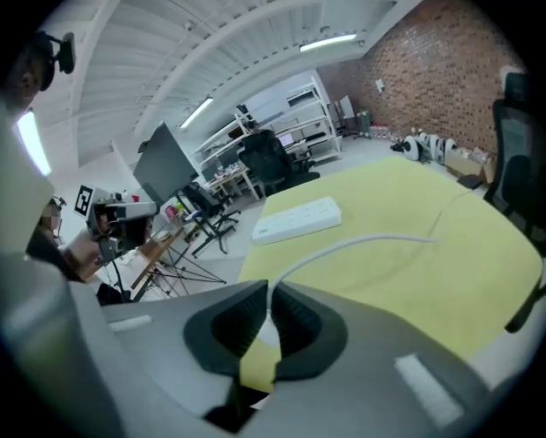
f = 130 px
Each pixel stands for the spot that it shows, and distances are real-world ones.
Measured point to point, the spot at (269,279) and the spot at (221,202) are 2.16 m apart.
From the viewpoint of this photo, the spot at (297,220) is 0.30 m away.
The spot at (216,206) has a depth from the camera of 2.17 m.
